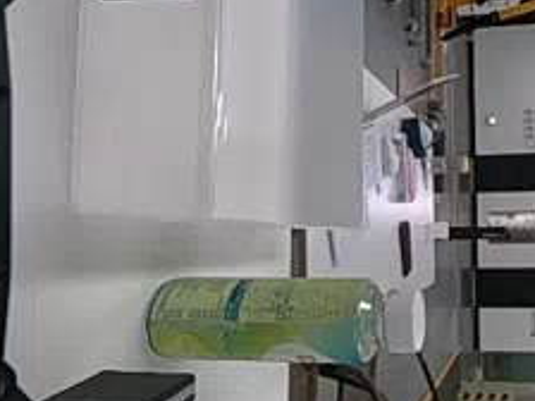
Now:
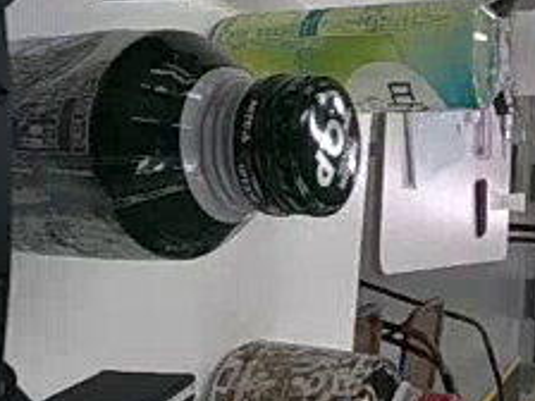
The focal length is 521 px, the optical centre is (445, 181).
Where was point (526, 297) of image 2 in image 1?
[463, 287]
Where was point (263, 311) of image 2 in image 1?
out of view
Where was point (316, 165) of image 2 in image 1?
out of view
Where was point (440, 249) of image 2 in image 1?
hidden
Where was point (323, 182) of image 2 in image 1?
out of view
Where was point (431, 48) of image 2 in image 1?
[327, 336]
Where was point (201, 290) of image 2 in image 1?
out of view
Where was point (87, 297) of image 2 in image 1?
out of view
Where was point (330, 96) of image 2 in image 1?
out of view
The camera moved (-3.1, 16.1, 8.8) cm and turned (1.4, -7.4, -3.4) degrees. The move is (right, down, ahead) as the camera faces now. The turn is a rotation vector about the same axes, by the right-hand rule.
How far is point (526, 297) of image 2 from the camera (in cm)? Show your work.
Same point in image 1: (463, 287)
Lens distortion: small
Corrected for the turn = (463, 287) rotated by (-1.4, 7.4, 3.4) degrees = (524, 305)
Disparity in y = 305 - 297 = 8 px, too small to triangulate
Depth ≈ 929.8 cm
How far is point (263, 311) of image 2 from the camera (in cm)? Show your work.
Same point in image 1: out of view, so can't triangulate
Depth ≈ 33.2 cm
